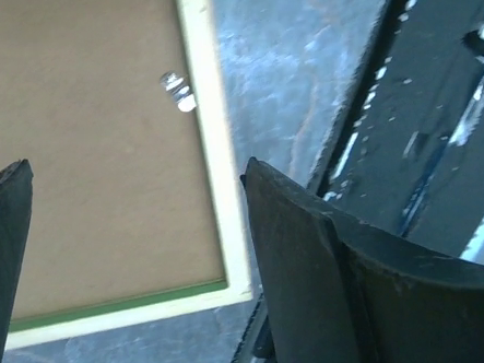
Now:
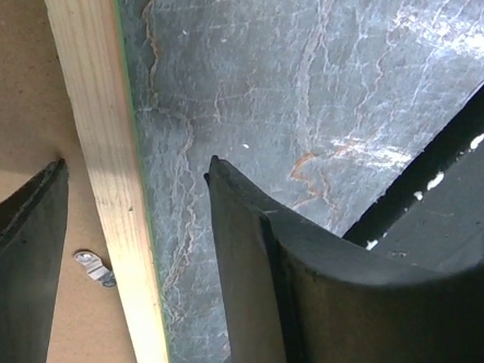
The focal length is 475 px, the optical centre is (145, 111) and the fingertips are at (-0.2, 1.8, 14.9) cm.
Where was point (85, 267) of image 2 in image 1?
[169, 91]
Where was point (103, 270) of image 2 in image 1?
[184, 97]
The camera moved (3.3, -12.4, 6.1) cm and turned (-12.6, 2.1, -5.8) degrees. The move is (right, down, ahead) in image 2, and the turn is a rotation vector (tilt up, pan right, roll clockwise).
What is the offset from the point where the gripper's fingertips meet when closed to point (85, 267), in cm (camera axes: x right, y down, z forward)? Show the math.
Same point in image 1: (169, 91)
Lens distortion: small
Corrected for the turn = (169, 91) rotated by (12.6, -2.1, 5.8) degrees = (159, -14)
Parallax in y = -14 − 267 = -281 px
Pixels from centre = -14 − 111 = -125 px
Depth = (focal length × move down − pixels from centre × move ahead) / parallax = (475 × (-12.4) − (-125) × 6.1) / (-281) = (-5890 − (-762.5)) / (-281) = -5127.5 / (-281) = 18.2 cm
Right of the camera = (x − centre x) × depth / focal length = (85 − 145) × 18.2 / 475 = -2.3 cm
Down from the camera = (y − centre y) × depth / focal length = (267 − 111) × 18.2 / 475 = 6.0 cm
From the fingertips = (right, down, depth) − fingertips = (-2.3, 6.0, 18.2) − (-0.2, 1.8, 14.9) = (-2.1, 4.2, 3.3) cm
Between the fingers? no
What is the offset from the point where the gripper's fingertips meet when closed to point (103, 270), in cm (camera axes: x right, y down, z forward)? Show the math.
Same point in image 1: (184, 97)
Lens distortion: small
Corrected for the turn = (184, 97) rotated by (12.6, -2.1, 5.8) degrees = (174, -6)
Parallax in y = -6 − 270 = -276 px
Pixels from centre = -6 − 111 = -117 px
Depth = (focal length × move down − pixels from centre × move ahead) / parallax = (475 × (-12.4) − (-117) × 6.1) / (-276) = (-5890 − (-713.7)) / (-276) = -5176.3 / (-276) = 18.8 cm
Right of the camera = (x − centre x) × depth / focal length = (103 − 145) × 18.8 / 475 = -1.7 cm
Down from the camera = (y − centre y) × depth / focal length = (270 − 111) × 18.8 / 475 = 6.3 cm
From the fingertips = (right, down, depth) − fingertips = (-1.7, 6.3, 18.8) − (-0.2, 1.8, 14.9) = (-1.5, 4.5, 3.9) cm
Between the fingers? no
